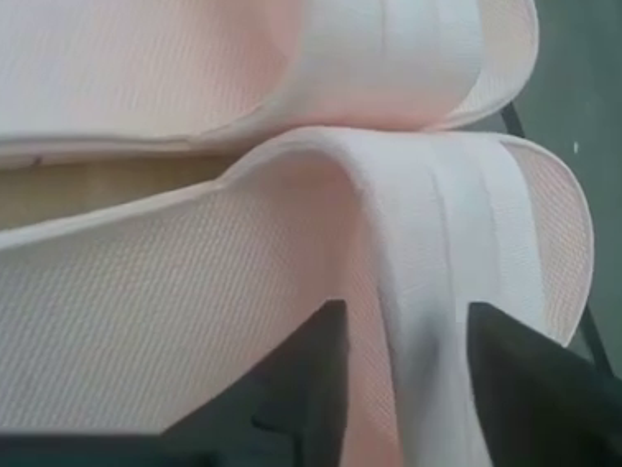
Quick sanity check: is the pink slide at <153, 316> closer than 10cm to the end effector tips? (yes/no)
yes
